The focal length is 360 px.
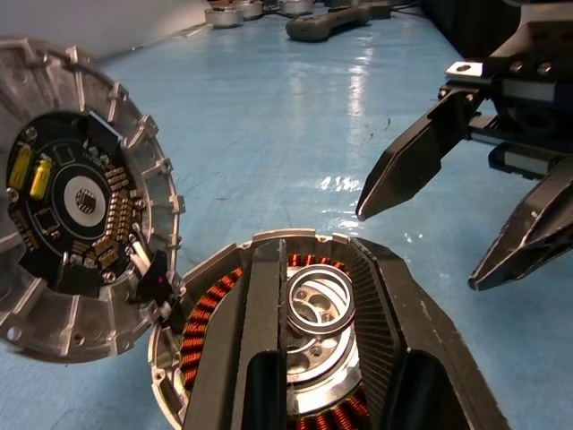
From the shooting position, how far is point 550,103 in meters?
0.136

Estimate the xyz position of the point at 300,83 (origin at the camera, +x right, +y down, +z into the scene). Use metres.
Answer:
(0.015, -0.174, 0.449)

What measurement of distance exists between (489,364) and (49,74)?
0.179 m

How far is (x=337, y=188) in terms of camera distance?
0.248m

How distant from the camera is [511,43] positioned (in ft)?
0.486

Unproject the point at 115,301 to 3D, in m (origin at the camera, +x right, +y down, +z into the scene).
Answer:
(-0.054, 0.025, 0.109)

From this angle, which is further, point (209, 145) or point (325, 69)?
point (325, 69)

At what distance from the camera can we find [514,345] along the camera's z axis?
0.143 meters

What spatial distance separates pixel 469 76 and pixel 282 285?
140 mm

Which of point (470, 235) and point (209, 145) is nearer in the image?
point (470, 235)

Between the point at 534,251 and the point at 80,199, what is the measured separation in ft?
0.460

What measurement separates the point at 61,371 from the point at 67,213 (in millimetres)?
87

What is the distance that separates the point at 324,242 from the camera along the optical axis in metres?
0.149

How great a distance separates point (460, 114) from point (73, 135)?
0.518ft

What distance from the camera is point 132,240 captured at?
0.122 metres

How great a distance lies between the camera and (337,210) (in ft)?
0.748

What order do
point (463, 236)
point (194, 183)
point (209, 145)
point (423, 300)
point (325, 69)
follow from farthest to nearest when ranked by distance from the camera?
point (325, 69) > point (209, 145) > point (194, 183) > point (463, 236) > point (423, 300)

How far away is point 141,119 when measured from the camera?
0.125 metres

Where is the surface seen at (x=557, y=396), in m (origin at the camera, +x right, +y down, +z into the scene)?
(0.098, 0.065, 0.128)

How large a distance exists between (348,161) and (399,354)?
227mm

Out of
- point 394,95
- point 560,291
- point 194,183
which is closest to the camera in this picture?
point 560,291

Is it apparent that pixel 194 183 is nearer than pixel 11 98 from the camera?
No

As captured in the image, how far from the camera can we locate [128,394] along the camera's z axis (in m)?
0.138
